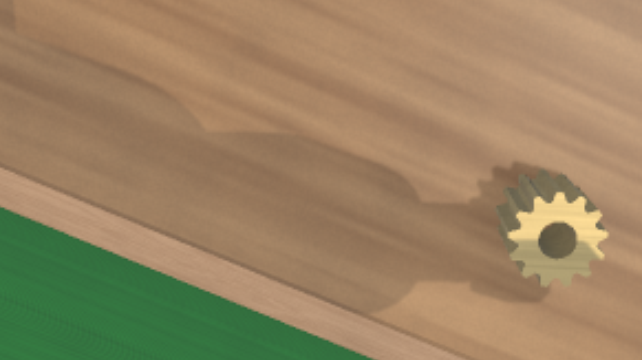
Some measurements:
Query: Tell me the distance from the viewpoint to the point at (367, 347).
[A] 223.1cm [B] 104.8cm [C] 49.2cm
Result: B
Query: camera to the gear @ (557, 239) distance pls
[A] 38.0cm [B] 21.0cm
Result: B
Query: I'm wondering how far the point at (263, 40) is from the gear @ (557, 239).
[A] 8.0cm [B] 5.0cm [C] 20.1cm [D] 12.7cm
Result: A
Query: Camera distance of the point at (541, 27)?
[A] 40.7cm [B] 79.4cm [C] 155.1cm [D] 20.8cm
Result: D
Query: The point at (230, 210) — depth?
[A] 58.7cm [B] 22.2cm [C] 36.1cm [D] 13.7cm
Result: B
Query: How far does the point at (263, 40) lie from the point of view of this shot?
[A] 13.4cm [B] 21.3cm [C] 33.8cm [D] 53.6cm
Result: B
